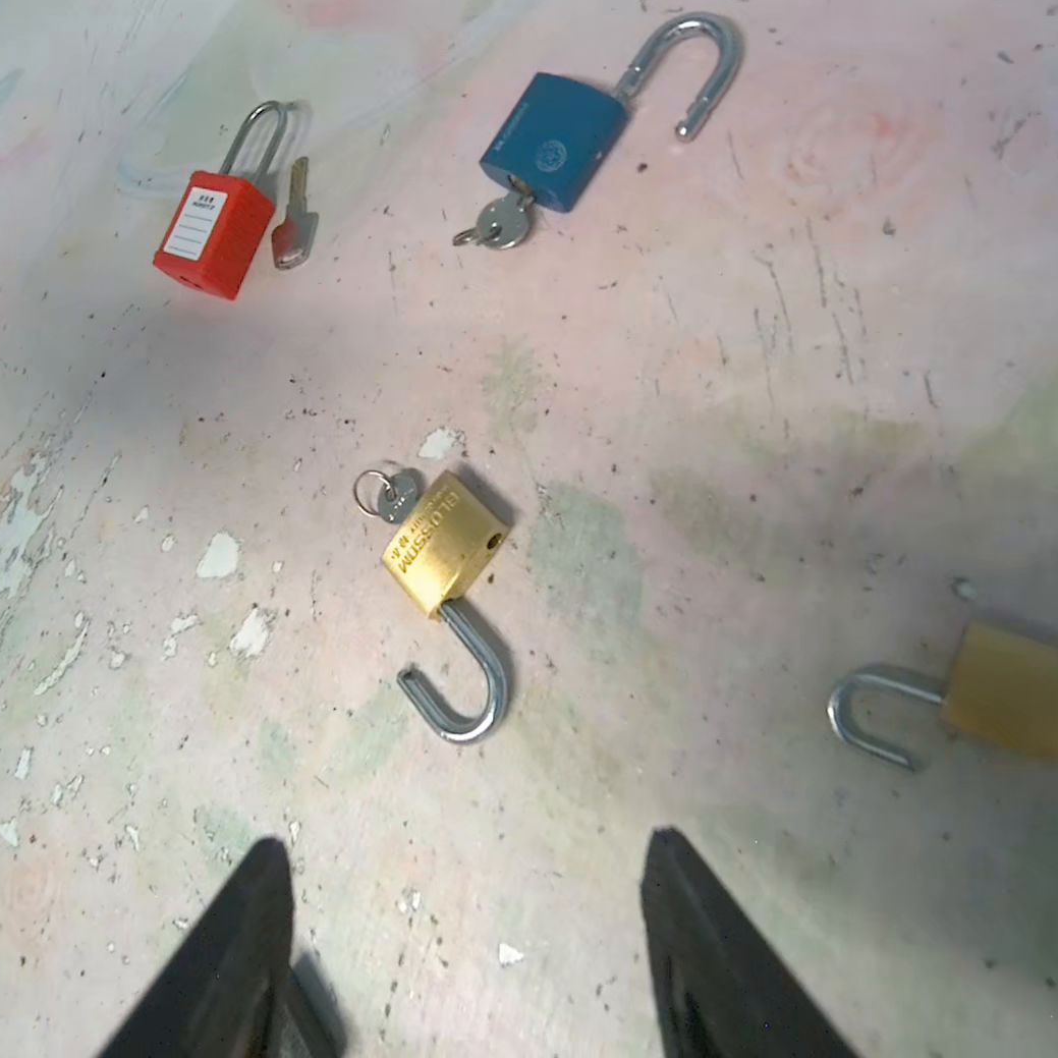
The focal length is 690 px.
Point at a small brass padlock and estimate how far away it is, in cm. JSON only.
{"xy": [450, 534], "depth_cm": 20.7}
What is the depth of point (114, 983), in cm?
23.7
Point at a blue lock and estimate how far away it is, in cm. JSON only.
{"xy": [565, 122], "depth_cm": 22.3}
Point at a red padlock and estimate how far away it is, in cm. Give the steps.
Position in the image: (206, 254)
Endpoints: (193, 175), (273, 212)
Size in the image = sqrt((273 - 193)**2 + (212 - 175)**2) = 88 px
Real size ~ 4.0 cm
Distance = focal length * real size / size in the image = 690 * 4.0 / 88 = 31.4 cm
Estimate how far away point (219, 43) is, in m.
0.376
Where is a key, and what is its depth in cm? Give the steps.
Position in the image: (293, 232)
Endpoints: (285, 269), (307, 170)
Size in the image = sqrt((307 - 285)**2 + (269 - 170)**2) = 101 px
Real size ~ 4.5 cm
Distance = focal length * real size / size in the image = 690 * 4.5 / 101 = 30.7 cm
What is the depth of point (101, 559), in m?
0.303
